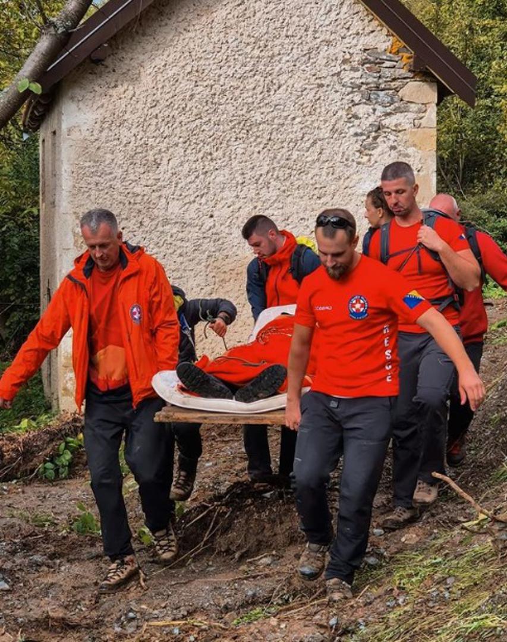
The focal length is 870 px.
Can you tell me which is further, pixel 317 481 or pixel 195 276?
pixel 195 276

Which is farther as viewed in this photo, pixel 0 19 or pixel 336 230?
pixel 0 19

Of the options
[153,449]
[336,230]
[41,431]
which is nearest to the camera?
[336,230]

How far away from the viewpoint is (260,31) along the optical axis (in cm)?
968

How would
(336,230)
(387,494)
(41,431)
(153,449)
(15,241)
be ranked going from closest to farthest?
(336,230) < (153,449) < (387,494) < (41,431) < (15,241)

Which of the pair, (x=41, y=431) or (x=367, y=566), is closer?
(x=367, y=566)

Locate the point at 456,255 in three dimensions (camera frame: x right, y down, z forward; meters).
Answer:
(1.18, -0.38, 5.05)

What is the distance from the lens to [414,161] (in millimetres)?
9789

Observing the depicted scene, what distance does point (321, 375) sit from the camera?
14.4ft

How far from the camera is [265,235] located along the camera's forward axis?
587 cm

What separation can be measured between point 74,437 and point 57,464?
575 mm

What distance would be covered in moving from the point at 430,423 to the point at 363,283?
1270 millimetres

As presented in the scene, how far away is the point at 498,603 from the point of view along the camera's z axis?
141 inches

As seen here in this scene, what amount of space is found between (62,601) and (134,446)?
3.14 ft

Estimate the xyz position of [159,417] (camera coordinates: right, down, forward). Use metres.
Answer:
(-0.51, 0.52, 4.73)

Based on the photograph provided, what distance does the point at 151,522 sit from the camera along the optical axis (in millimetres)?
5332

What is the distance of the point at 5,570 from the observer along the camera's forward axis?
17.6ft

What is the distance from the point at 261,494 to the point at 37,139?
12116mm

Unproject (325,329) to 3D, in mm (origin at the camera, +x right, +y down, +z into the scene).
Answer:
(357, 40, 4332)

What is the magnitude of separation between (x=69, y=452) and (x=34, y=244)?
6054 millimetres

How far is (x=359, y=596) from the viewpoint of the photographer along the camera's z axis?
4.25 metres

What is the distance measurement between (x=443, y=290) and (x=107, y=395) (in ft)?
6.79

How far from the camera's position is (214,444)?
8.34 meters
